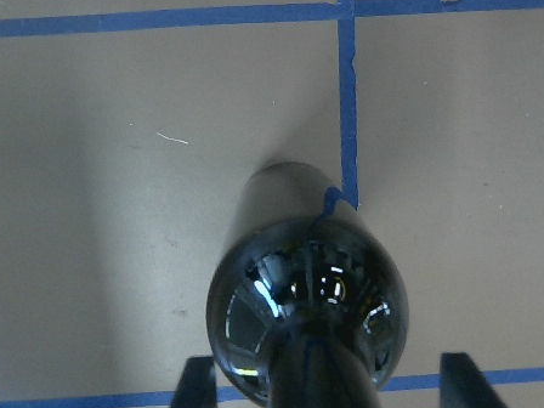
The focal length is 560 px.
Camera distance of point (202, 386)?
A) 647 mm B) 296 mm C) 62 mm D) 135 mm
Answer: D
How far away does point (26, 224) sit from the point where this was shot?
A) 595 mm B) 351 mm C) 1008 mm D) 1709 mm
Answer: B
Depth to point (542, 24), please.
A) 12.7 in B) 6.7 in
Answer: A
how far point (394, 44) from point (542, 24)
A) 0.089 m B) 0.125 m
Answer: A
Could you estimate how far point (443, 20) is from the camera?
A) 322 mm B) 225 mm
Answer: A
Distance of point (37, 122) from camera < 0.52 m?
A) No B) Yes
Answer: B
